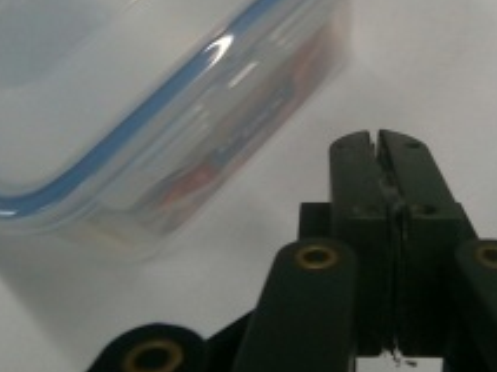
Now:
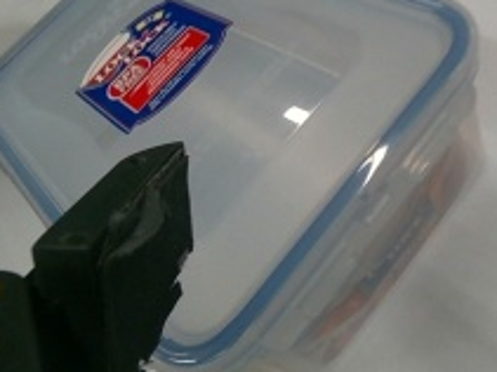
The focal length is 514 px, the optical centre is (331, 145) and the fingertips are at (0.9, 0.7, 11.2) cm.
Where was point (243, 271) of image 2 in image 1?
[83, 124]
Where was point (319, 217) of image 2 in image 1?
[177, 74]
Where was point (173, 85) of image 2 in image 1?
out of view
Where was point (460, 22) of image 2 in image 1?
out of view
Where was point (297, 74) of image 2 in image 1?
out of view
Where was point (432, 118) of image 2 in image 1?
out of view
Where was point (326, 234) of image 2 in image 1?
[184, 91]
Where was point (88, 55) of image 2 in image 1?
out of view
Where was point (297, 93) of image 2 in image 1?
out of view
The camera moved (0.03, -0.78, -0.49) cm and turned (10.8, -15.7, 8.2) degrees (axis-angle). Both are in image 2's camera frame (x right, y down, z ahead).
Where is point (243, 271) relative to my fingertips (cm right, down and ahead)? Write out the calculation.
In image 1: (83, 124)
Lens distortion: small
Corrected for the turn = (83, 124) rotated by (-10.8, 15.7, -8.2) degrees = (244, 243)
Parallax in y = 243 - 271 = -28 px
Pixels from centre = 243 - 145 = 98 px
Depth = (focal length * move down - pixels from centre * move ahead) / parallax = (514 * (-0.78) - 98 * (-0.49)) / (-28) = (-400.92 - (-48.02)) / (-28) = -352.9 / (-28) = 12.6 cm
Right of the camera = (x - centre x) * depth / focal length = (243 - 331) * 12.6 / 514 = -2.2 cm
Down from the camera = (y - centre y) * depth / focal length = (271 - 145) * 12.6 / 514 = 3.1 cm
From the fingertips = (right, down, depth) - fingertips = (-2.2, 3.1, 12.6) - (0.9, 0.7, 11.2) = (-3.1, 2.4, 1.4) cm
Between the fingers? no
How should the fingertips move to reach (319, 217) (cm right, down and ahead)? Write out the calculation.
In image 1: (177, 74)
Lens distortion: small
Corrected for the turn = (177, 74) rotated by (-10.8, 15.7, -8.2) degrees = (321, 184)
Parallax in y = 184 - 217 = -33 px
Pixels from centre = 184 - 145 = 39 px
Depth = (focal length * move down - pixels from centre * move ahead) / parallax = (514 * (-0.78) - 39 * (-0.49)) / (-33) = (-400.92 - (-19.11)) / (-33) = -381.81 / (-33) = 11.6 cm
Right of the camera = (x - centre x) * depth / focal length = (319 - 331) * 11.6 / 514 = -0.3 cm
Down from the camera = (y - centre y) * depth / focal length = (217 - 145) * 11.6 / 514 = 1.6 cm
From the fingertips = (right, down, depth) - fingertips = (-0.3, 1.6, 11.6) - (0.9, 0.7, 11.2) = (-1.2, 0.9, 0.4) cm
Between the fingers? maybe
